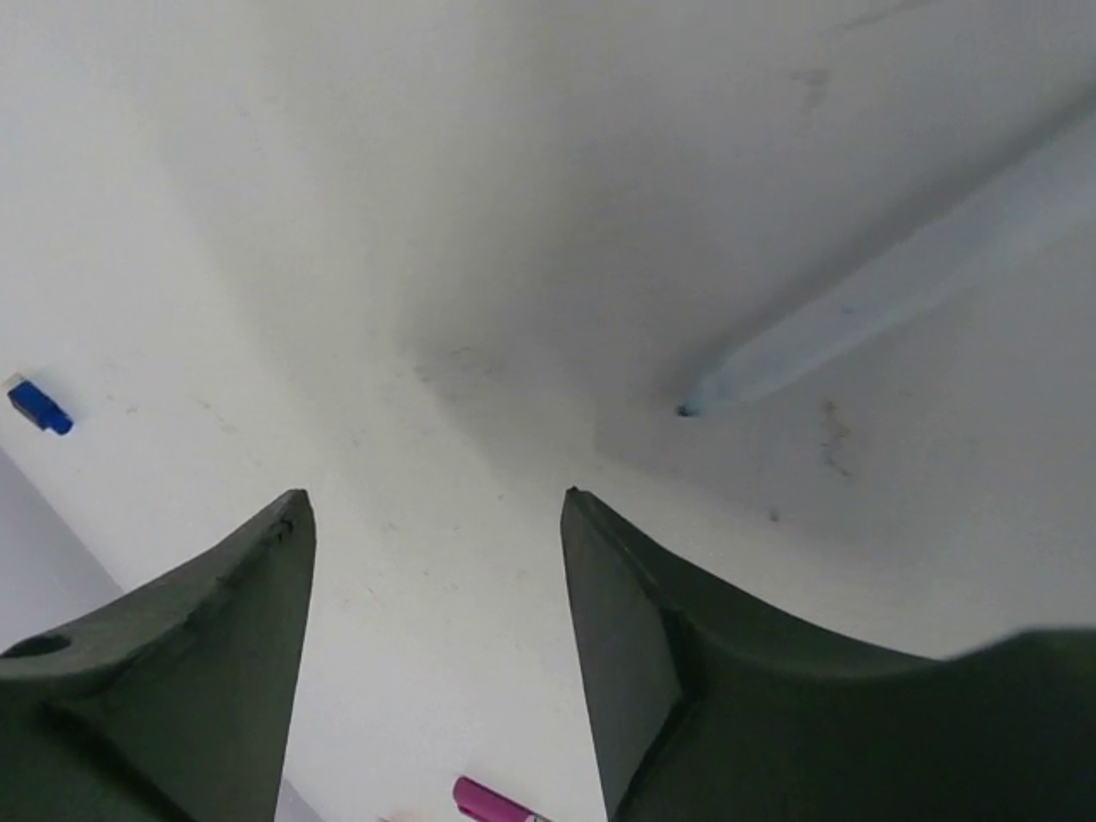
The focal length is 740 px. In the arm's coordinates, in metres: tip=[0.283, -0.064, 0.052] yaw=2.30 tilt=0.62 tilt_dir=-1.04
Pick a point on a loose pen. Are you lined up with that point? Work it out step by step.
Loose pen: pixel (920, 257)
Going straight down, the gripper lands at: (530, 408)
Offset right in the image ≈ 0.058 m
Offset up in the image ≈ 0.061 m
Image right, in the arm's axes = (cos(yaw), sin(yaw)) = (cos(2.30), sin(2.30)) = (-0.666, 0.746)
Image up, in the arm's axes = (-sin(yaw), cos(yaw)) = (-0.746, -0.666)
Move = offset right · image right + offset up · image up = 0.058 · (-0.666, 0.746) + 0.061 · (-0.746, -0.666) = (-0.084, 0.003) m
Target = tip + move = (0.283, -0.064) + (-0.084, 0.003) = (0.199, -0.061) m
Length of the move = √((-0.084)² + 0.003²) = 0.084 m
Lined up (within 0.02 m)? 0.084 ≥ 0.02, so no
